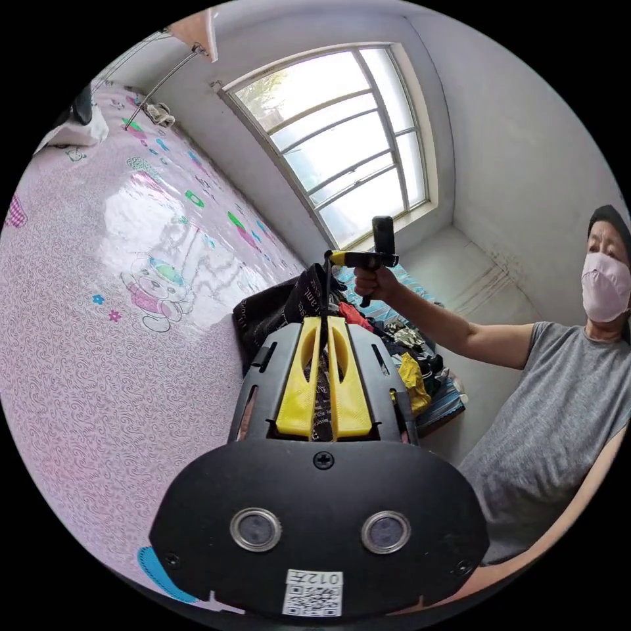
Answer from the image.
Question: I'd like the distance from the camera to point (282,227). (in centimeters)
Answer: 157.0 centimeters

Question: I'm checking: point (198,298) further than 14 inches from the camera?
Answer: no

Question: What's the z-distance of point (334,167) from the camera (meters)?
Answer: 1.403 meters

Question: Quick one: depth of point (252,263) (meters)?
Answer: 0.605 meters

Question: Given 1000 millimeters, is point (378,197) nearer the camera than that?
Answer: no

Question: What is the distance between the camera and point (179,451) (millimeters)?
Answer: 119 millimeters

